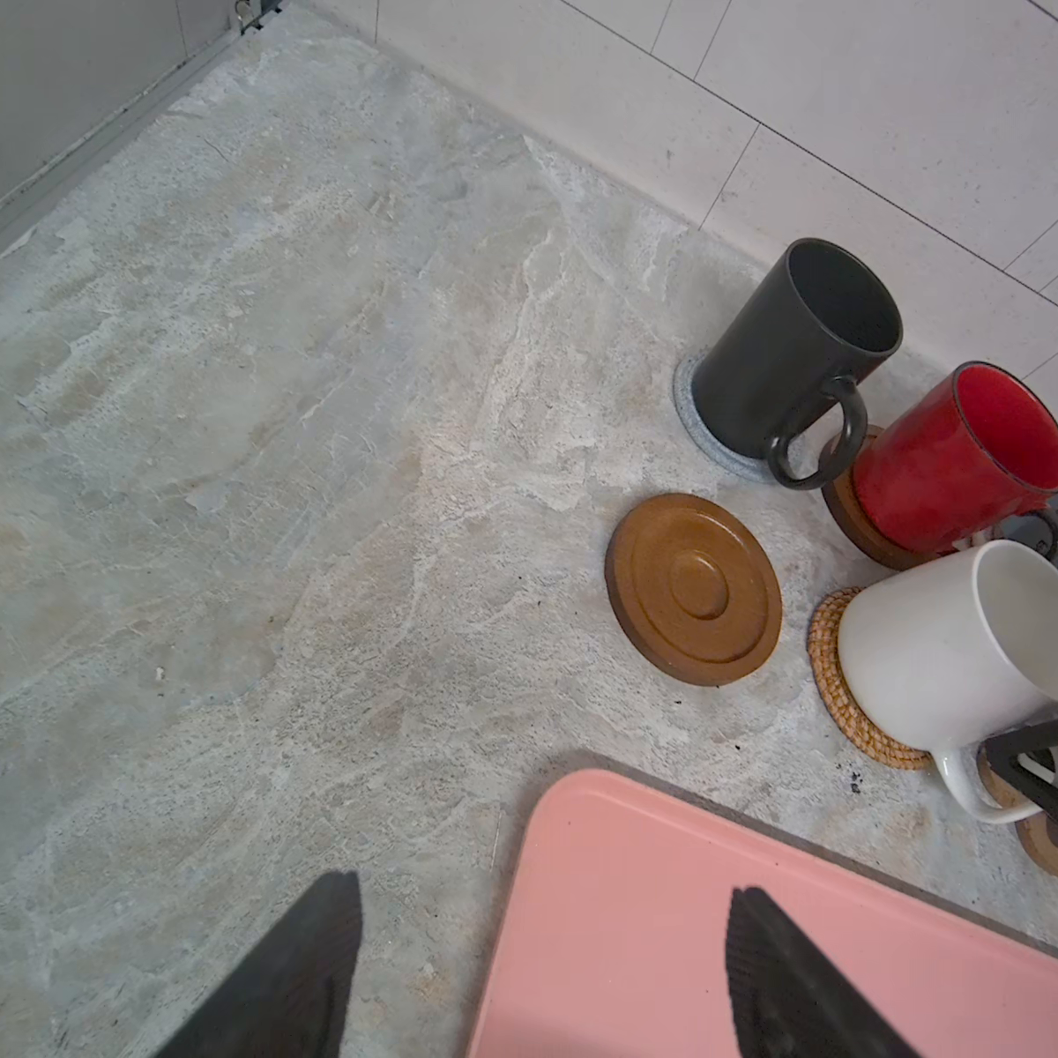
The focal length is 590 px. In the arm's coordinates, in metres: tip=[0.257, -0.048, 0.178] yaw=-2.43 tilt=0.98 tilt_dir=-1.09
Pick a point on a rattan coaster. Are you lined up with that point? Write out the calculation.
Rattan coaster: at (829, 633)
Spot straight below the gripper: (395, 899)
Error right in the picture ≈ 0.248 m
Error up in the picture ≈ 0.132 m
Picture right, in the arm's axes = (cos(yaw), sin(yaw)) = (cos(-2.43), sin(-2.43)) = (-0.757, -0.653)
Picture up, in the arm's axes = (-sin(yaw), cos(yaw)) = (0.653, -0.757)
Move = error right × picture right + error up × picture up = 0.248 × (-0.757, -0.653) + 0.132 × (0.653, -0.757) = (-0.102, -0.262) m
Goal = tip + move = (0.257, -0.048) + (-0.102, -0.262) = (0.155, -0.310) m
Distance to move = √((-0.102)² + (-0.262)²) = 0.281 m
Lined up (within 0.02 m)? 0.281 ≥ 0.02, so no
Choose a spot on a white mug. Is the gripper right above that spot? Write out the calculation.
White mug: at (943, 642)
Spot straight below the gripper: (395, 899)
Error right in the picture ≈ 0.249 m
Error up in the picture ≈ 0.102 m
Picture right, in the arm's axes = (cos(yaw), sin(yaw)) = (cos(-2.43), sin(-2.43)) = (-0.757, -0.653)
Picture up, in the arm's axes = (-sin(yaw), cos(yaw)) = (0.653, -0.757)
Move = error right × picture right + error up × picture up = 0.249 × (-0.757, -0.653) + 0.102 × (0.653, -0.757) = (-0.122, -0.240) m
Goal = tip + move = (0.257, -0.048) + (-0.122, -0.240) = (0.135, -0.288) m
Distance to move = √((-0.122)² + (-0.240)²) = 0.269 m
Lined up (within 0.02 m)? 0.269 ≥ 0.02, so no
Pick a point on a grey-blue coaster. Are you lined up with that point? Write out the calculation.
Grey-blue coaster: at (696, 421)
Spot straight below the gripper: (395, 899)
Error right in the picture ≈ 0.172 m
Error up in the picture ≈ 0.265 m
Picture right, in the arm's axes = (cos(yaw), sin(yaw)) = (cos(-2.43), sin(-2.43)) = (-0.757, -0.653)
Picture up, in the arm's axes = (-sin(yaw), cos(yaw)) = (0.653, -0.757)
Move = error right × picture right + error up × picture up = 0.172 × (-0.757, -0.653) + 0.265 × (0.653, -0.757) = (0.043, -0.313) m
Goal = tip + move = (0.257, -0.048) + (0.043, -0.313) = (0.300, -0.361) m
Distance to move = √(0.043² + (-0.313)²) = 0.316 m
Lined up (within 0.02 m)? 0.316 ≥ 0.02, so no
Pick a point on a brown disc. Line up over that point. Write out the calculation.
Brown disc: at (846, 512)
Spot straight below the gripper: (395, 899)
Error right in the picture ≈ 0.282 m
Error up in the picture ≈ 0.215 m
Picture right, in the arm's axes = (cos(yaw), sin(yaw)) = (cos(-2.43), sin(-2.43)) = (-0.757, -0.653)
Picture up, in the arm's axes = (-sin(yaw), cos(yaw)) = (0.653, -0.757)
Move = error right × picture right + error up × picture up = 0.282 × (-0.757, -0.653) + 0.215 × (0.653, -0.757) = (-0.073, -0.347) m
Goal = tip + move = (0.257, -0.048) + (-0.073, -0.347) = (0.184, -0.395) m
Distance to move = √((-0.073)² + (-0.347)²) = 0.355 m
Already lined up (within 0.02 m)? 0.355 ≥ 0.02, so no
